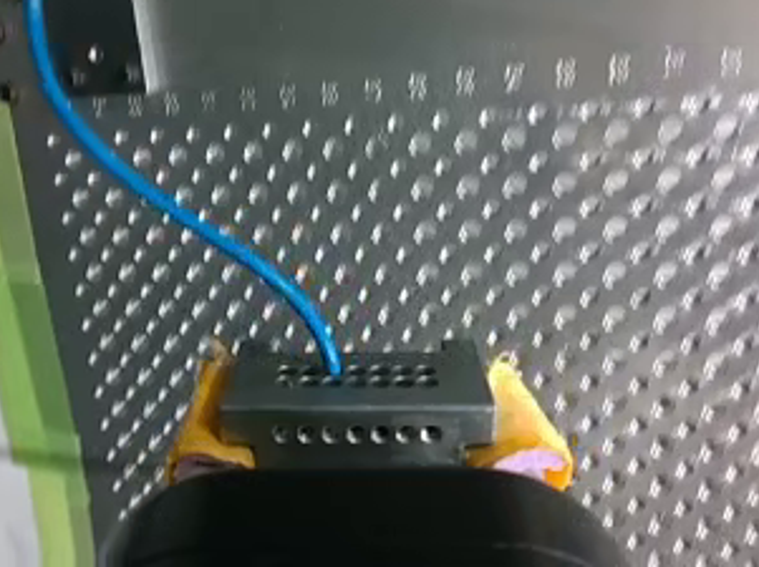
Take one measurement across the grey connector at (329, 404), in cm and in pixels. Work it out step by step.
Real size ~ 4.0 cm
Edge pixels: (220, 404), (492, 404)
Apparent size = 492 - 220 = 272 px
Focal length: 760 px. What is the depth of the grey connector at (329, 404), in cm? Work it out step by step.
Distance = focal length * real size / apparent size = 760 * 4.0 / 272 = 11.2 cm
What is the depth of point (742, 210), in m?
0.299
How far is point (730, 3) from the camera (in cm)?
28.0
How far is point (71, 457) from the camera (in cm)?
44.7
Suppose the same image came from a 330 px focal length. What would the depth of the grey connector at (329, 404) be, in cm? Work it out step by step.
Distance = focal length * real size / apparent size = 330 * 4.0 / 272 = 4.9 cm
